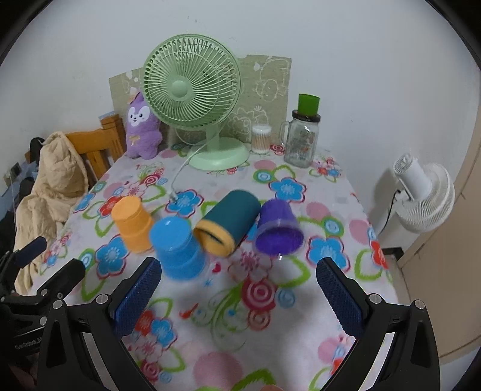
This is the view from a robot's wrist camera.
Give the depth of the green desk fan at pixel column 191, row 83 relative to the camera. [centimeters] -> 27.1 cm
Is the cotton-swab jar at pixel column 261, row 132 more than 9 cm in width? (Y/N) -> N
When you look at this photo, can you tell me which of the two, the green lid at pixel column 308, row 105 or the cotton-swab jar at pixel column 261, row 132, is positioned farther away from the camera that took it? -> the cotton-swab jar
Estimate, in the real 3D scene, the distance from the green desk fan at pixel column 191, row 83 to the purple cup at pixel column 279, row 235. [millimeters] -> 304 mm
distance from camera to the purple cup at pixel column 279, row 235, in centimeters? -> 28.2 cm
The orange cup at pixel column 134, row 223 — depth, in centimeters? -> 23.6 cm
